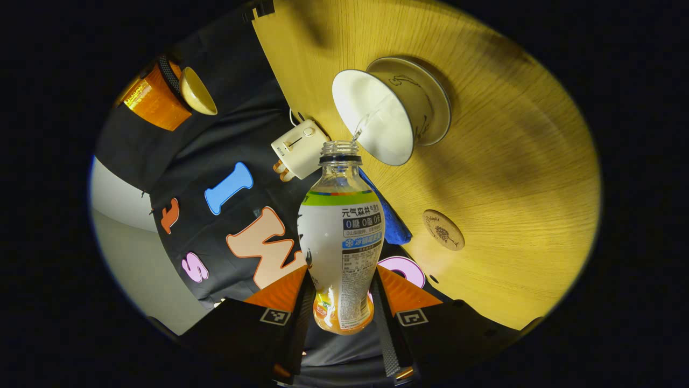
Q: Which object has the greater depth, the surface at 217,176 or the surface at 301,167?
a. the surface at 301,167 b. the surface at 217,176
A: b
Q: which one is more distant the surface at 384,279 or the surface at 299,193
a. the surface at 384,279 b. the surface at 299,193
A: b
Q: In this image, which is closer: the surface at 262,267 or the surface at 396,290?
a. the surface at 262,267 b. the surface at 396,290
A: b
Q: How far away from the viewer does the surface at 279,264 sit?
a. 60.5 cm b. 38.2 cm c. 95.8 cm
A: a
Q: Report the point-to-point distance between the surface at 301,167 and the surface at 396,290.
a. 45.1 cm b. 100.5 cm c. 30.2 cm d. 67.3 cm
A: a
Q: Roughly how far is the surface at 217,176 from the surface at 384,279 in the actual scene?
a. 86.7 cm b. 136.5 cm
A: a
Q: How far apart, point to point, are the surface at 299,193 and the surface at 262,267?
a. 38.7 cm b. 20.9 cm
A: a
